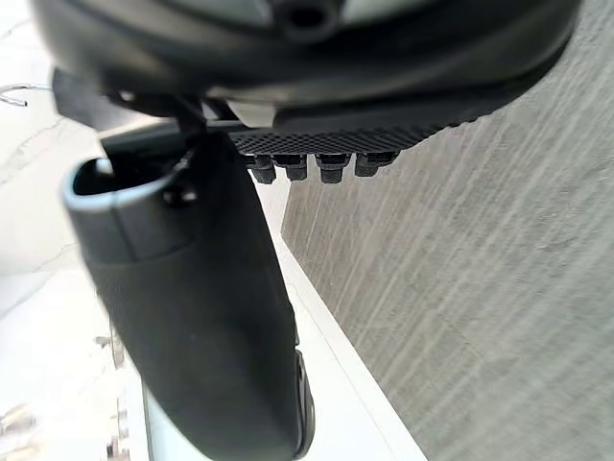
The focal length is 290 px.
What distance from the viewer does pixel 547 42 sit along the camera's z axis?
0.156 feet

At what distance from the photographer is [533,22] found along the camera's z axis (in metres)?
0.043

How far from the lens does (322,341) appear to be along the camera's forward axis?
1075 mm

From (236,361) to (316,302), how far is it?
1191 millimetres

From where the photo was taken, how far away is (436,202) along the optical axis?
2.380 ft

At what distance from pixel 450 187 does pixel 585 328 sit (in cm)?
36.6

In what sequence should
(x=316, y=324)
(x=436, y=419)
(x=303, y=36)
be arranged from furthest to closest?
(x=316, y=324)
(x=436, y=419)
(x=303, y=36)

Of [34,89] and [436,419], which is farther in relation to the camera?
[34,89]

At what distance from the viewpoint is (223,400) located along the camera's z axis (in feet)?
0.200

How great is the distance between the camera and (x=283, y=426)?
69mm

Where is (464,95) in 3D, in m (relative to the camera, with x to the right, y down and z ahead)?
(0.029, -0.026, 0.054)

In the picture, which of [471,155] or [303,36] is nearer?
[303,36]

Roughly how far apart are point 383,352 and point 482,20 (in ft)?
3.338

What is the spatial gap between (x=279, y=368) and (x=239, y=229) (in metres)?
0.032

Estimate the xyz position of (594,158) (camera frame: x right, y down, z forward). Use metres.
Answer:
(0.465, -0.126, 0.469)

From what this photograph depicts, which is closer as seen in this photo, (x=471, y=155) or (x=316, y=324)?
(x=471, y=155)

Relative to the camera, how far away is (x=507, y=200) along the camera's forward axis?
0.589 metres

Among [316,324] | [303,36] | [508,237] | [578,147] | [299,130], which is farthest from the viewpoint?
[316,324]

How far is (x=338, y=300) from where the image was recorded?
1.138 meters

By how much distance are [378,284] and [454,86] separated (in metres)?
0.923

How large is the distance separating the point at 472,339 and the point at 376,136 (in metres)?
0.753

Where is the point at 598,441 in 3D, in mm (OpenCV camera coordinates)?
(510, 364, 492)

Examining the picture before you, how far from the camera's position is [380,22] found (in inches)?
1.63
